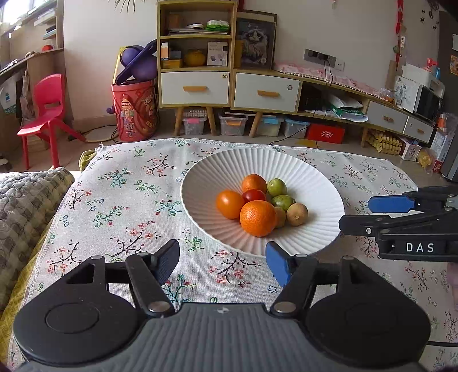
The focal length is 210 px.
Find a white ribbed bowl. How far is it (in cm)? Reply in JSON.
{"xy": [286, 163], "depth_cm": 32.5}
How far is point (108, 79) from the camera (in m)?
1.12
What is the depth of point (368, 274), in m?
0.07
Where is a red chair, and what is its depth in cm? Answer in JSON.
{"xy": [47, 114], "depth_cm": 87.6}
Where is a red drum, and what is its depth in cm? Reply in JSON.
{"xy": [134, 110], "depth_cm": 103.4}
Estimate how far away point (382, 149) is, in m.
1.27
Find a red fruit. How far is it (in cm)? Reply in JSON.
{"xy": [254, 195], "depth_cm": 25.5}
